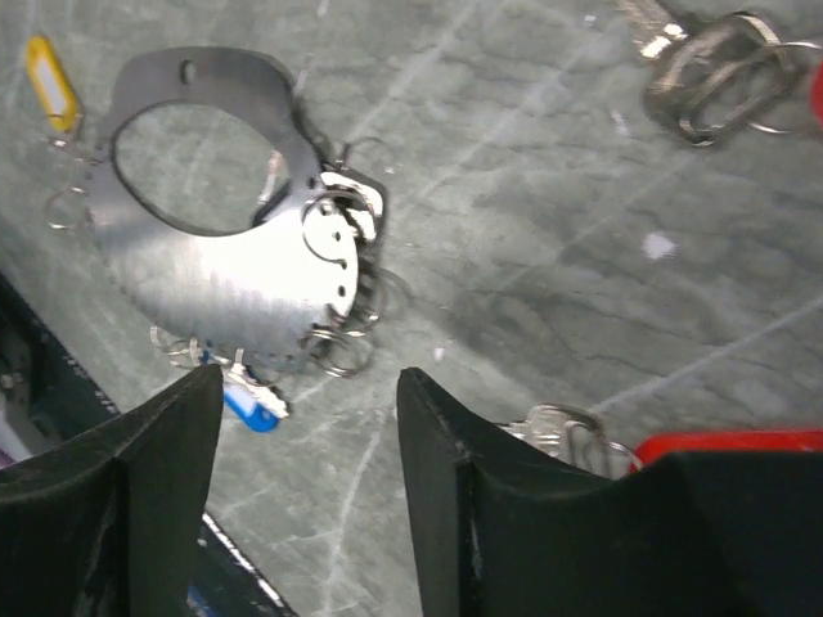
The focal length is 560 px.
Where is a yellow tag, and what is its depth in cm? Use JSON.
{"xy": [43, 64], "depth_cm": 27.2}
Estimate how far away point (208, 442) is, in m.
0.12
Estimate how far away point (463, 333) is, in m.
0.17
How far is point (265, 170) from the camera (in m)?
0.20
